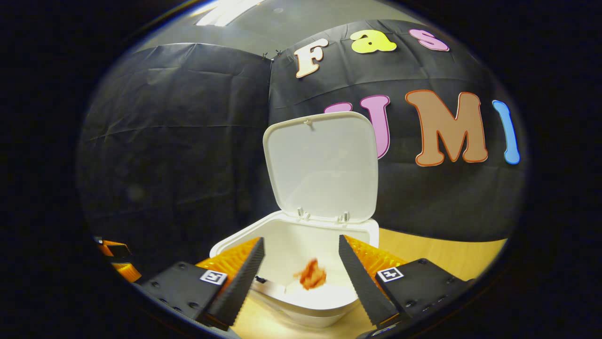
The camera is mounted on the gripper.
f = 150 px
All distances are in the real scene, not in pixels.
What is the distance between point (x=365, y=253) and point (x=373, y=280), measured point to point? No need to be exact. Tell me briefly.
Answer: 4 centimeters
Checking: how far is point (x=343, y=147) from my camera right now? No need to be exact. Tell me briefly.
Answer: About 24 centimeters.
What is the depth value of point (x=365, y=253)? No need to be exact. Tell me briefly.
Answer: 10 centimeters or so.
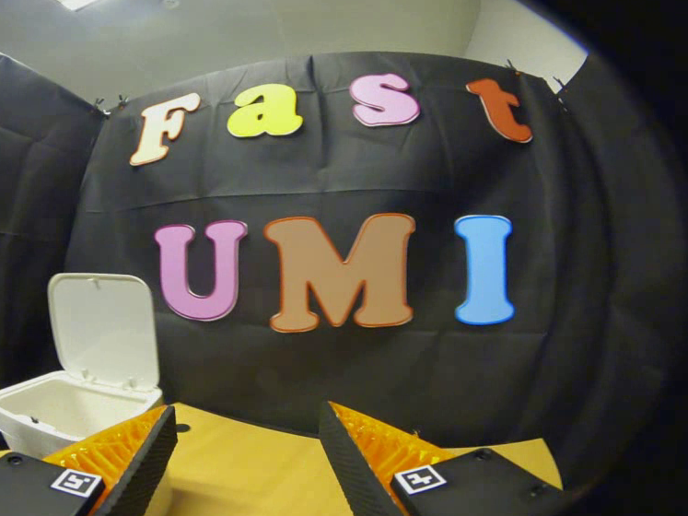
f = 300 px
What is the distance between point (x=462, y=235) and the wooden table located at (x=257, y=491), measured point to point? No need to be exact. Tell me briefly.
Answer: 79 centimeters
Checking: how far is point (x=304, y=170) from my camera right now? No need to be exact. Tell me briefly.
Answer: About 83 centimeters.
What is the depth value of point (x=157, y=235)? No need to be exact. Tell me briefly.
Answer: 82 centimeters or so.
